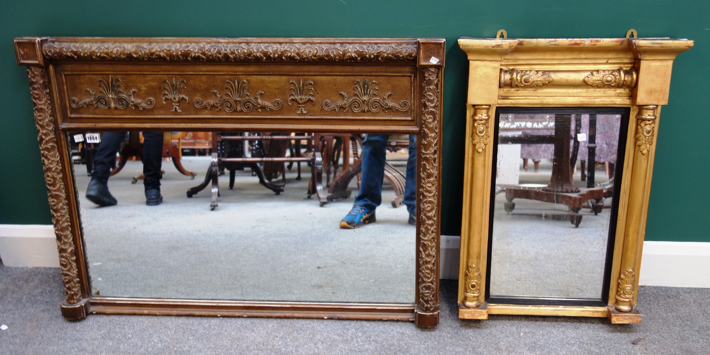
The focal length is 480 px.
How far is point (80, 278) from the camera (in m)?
1.301
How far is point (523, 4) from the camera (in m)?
1.245
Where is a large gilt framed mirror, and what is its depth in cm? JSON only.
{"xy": [246, 176], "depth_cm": 131.5}
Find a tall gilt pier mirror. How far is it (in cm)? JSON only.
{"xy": [558, 173], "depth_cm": 123.3}
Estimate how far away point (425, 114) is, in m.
1.143
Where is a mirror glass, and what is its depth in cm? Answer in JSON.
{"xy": [246, 217], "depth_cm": 133.5}
